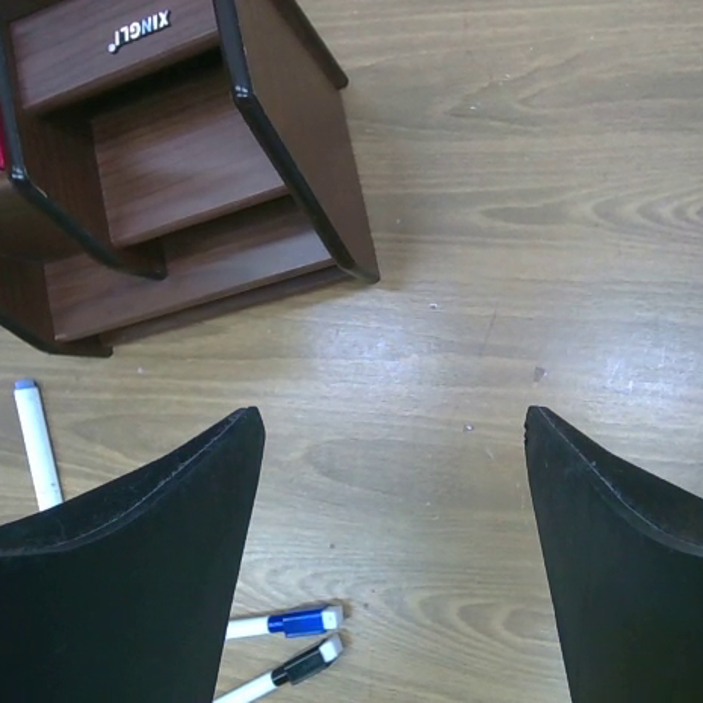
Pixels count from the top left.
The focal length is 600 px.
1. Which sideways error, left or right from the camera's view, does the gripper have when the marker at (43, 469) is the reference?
right
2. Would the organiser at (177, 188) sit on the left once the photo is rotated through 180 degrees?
no
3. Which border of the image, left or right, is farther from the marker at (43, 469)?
right
